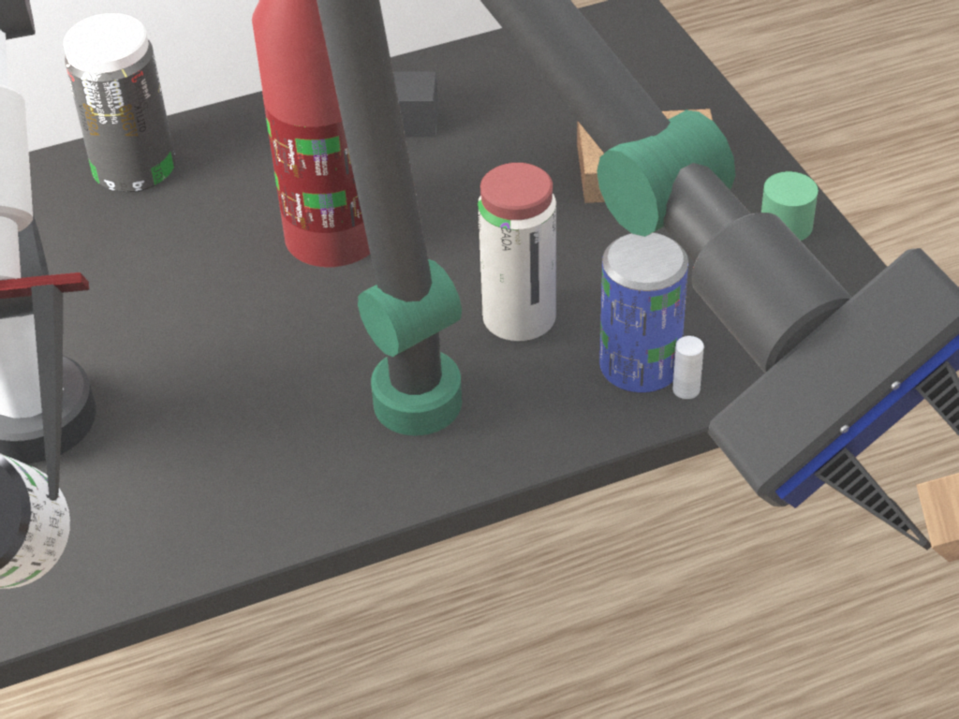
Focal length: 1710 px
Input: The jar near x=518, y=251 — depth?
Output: 1.35 m or so.
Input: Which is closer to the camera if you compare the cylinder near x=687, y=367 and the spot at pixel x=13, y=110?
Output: The spot at pixel x=13, y=110 is in front.
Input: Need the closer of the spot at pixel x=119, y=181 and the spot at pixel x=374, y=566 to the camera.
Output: The spot at pixel x=119, y=181 sits closer.
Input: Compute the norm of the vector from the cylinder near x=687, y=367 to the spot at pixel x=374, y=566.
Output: ~0.90 m
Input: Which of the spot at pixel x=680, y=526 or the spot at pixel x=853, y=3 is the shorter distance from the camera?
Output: The closer one is the spot at pixel x=680, y=526.
